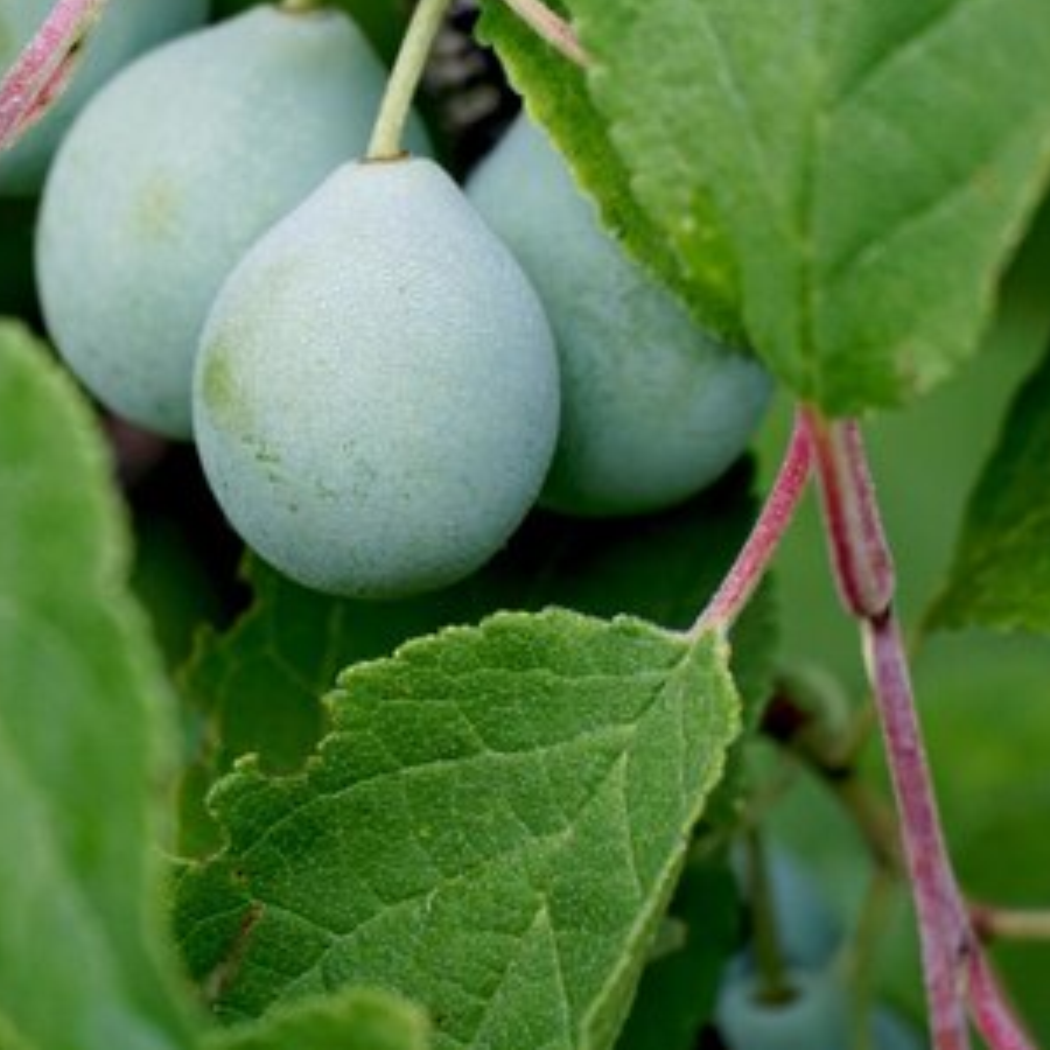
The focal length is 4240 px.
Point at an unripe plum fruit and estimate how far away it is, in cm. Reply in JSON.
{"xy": [376, 386], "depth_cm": 27.0}
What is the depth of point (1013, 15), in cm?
23.9
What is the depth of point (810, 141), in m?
0.247
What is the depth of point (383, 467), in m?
0.271
